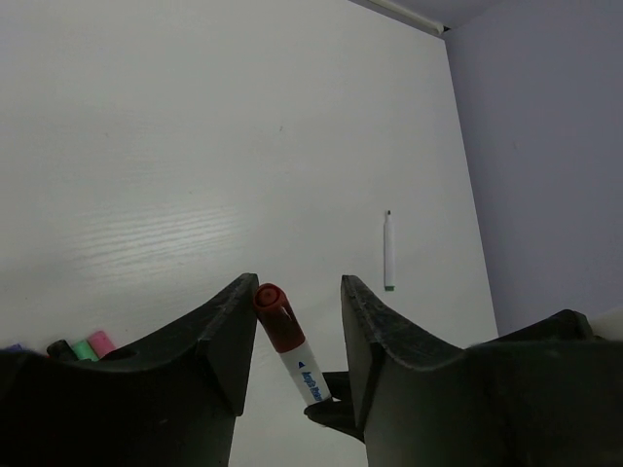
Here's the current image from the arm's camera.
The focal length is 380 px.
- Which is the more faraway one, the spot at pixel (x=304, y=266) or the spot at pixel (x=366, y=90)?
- the spot at pixel (x=366, y=90)
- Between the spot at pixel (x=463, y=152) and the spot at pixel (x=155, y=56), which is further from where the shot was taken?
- the spot at pixel (x=463, y=152)
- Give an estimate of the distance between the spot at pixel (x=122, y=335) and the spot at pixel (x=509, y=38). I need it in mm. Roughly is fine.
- 771 mm
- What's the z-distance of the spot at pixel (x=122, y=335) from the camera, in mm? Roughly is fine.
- 289 mm
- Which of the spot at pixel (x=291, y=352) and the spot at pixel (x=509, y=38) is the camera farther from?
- the spot at pixel (x=509, y=38)
